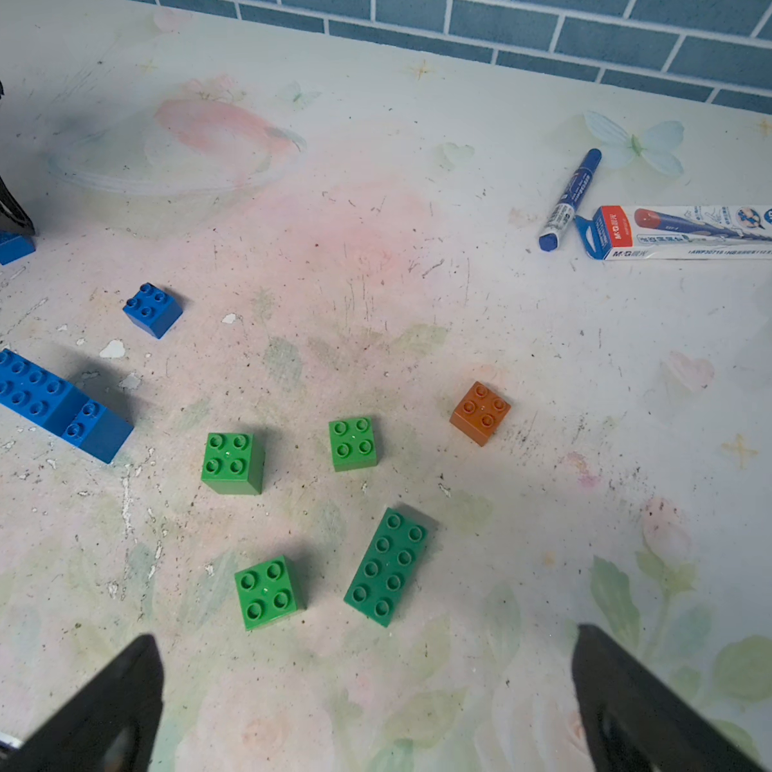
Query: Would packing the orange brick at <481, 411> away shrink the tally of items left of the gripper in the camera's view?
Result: No.
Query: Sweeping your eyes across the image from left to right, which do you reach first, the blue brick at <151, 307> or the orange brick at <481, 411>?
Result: The blue brick.
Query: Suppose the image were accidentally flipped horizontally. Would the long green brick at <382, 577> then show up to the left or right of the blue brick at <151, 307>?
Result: Left.
